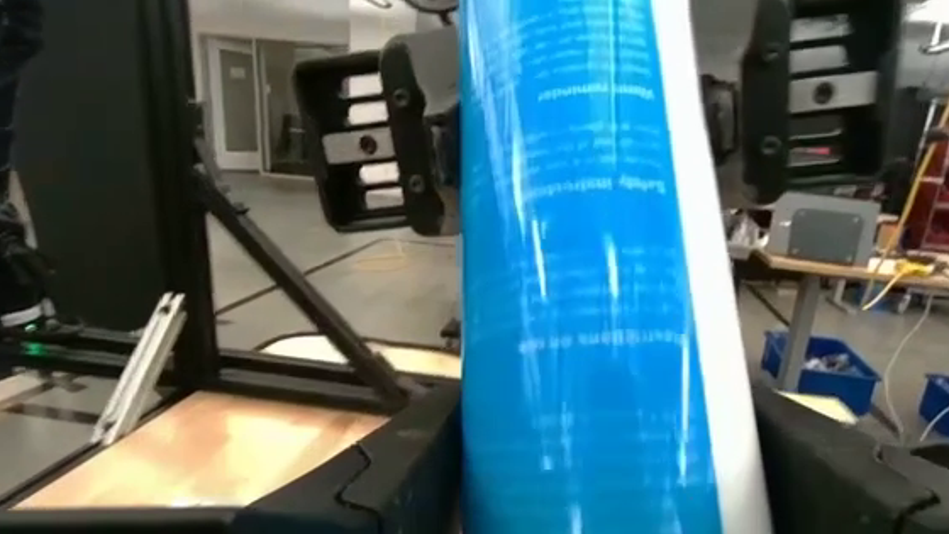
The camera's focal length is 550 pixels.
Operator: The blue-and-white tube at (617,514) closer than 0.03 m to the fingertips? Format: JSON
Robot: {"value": false}
